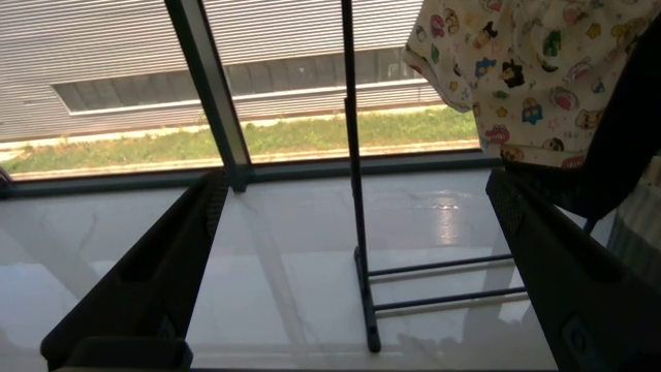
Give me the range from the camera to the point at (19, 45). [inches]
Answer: 42.4 in
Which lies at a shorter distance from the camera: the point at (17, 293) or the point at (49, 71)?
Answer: The point at (17, 293)
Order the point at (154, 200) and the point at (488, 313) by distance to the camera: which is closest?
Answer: The point at (488, 313)
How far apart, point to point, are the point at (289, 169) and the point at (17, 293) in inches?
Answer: 34.9 in
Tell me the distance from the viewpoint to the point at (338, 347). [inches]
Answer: 32.4 in
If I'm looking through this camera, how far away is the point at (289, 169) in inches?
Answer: 47.9 in
